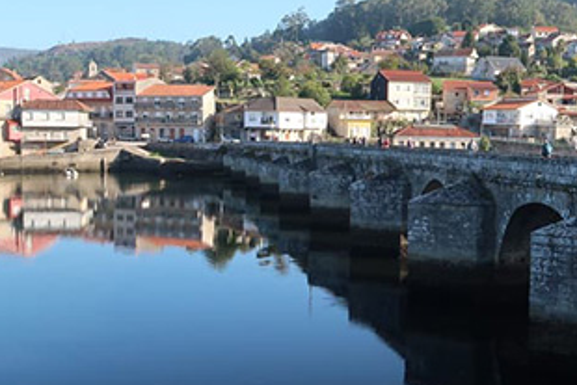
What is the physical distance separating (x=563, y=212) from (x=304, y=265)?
51.5 ft

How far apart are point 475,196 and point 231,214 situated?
27.9 m

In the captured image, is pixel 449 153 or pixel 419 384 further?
pixel 449 153

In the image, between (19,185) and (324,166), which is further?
(19,185)

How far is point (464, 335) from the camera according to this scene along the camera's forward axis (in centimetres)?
2374

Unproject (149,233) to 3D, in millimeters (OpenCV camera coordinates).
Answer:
(-7771, 2324, 46111)

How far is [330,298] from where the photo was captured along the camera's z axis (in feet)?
96.6

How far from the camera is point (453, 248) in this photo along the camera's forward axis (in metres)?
27.9

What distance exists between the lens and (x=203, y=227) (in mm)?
48321

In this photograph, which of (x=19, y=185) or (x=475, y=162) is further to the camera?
(x=19, y=185)

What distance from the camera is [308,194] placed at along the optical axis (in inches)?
2191

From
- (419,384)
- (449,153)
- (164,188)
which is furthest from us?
(164,188)

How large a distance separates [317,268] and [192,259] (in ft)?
21.4

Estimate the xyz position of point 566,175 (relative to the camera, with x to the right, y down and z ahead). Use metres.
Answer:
(7.78, -0.46, 22.13)

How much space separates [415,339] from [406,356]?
1.66m

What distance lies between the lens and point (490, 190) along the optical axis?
92.2 ft

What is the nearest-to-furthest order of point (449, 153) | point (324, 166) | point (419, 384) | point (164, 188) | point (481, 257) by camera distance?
point (419, 384) < point (481, 257) < point (449, 153) < point (324, 166) < point (164, 188)

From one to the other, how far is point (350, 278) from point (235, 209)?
25025mm

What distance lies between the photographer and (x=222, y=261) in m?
37.6

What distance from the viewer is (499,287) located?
27870 millimetres

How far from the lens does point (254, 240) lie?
143 ft

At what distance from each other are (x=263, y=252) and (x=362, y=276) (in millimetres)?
7937

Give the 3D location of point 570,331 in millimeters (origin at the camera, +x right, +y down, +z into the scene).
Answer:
(6745, 3341, 18910)
